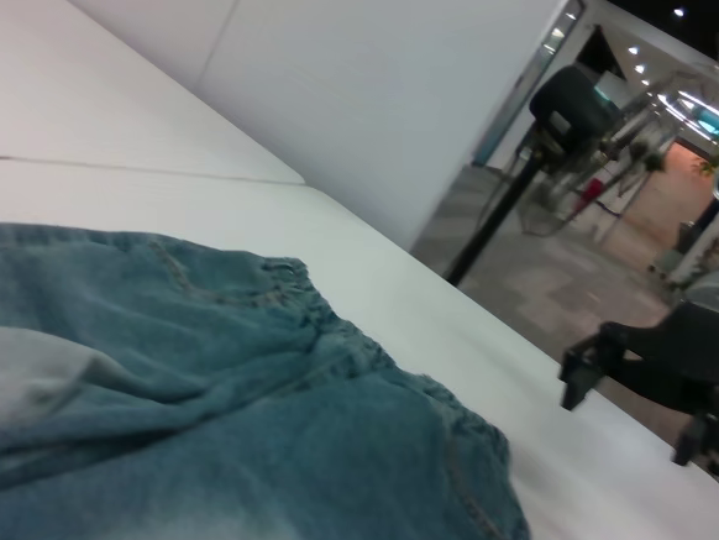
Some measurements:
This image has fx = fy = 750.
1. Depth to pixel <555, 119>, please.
~158.4 cm.
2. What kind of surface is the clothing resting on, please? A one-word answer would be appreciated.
Table
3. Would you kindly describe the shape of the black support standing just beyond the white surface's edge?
A slim, straight pole
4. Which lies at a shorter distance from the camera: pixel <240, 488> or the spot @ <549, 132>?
Pixel <240, 488>.
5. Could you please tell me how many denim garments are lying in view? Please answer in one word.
One
